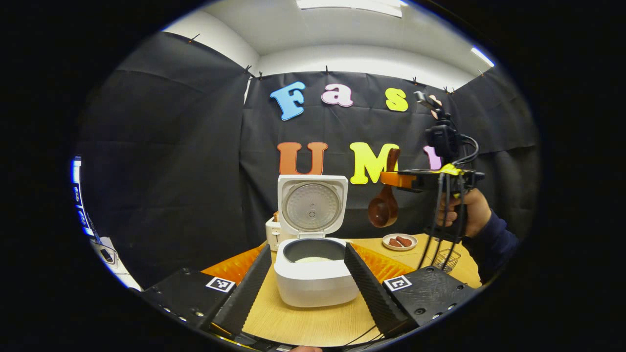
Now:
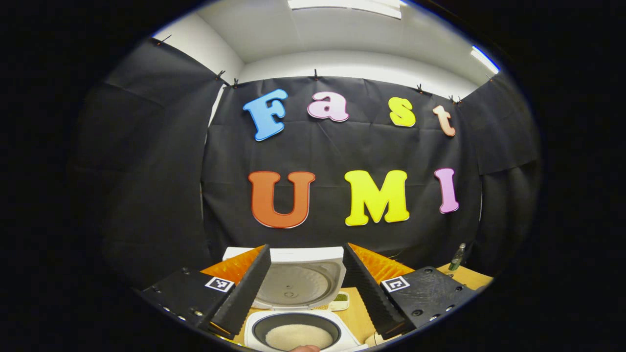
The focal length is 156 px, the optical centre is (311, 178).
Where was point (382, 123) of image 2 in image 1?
[379, 108]
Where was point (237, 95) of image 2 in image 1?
[263, 85]
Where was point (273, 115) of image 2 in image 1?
[294, 101]
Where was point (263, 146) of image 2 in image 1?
[288, 124]
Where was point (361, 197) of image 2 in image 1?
[362, 162]
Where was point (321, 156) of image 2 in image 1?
[332, 131]
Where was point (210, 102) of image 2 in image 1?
[242, 90]
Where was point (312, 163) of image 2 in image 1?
[325, 136]
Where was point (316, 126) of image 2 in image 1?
[328, 109]
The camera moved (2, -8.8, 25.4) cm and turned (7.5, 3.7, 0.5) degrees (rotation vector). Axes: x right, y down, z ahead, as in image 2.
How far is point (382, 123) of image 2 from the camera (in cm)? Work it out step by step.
In image 1: (379, 108)
Lens distortion: too large to triangulate
Estimated depth: about 73.4 cm
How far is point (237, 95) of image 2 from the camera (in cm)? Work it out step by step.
In image 1: (263, 85)
Lens distortion: too large to triangulate
Estimated depth: about 77.3 cm
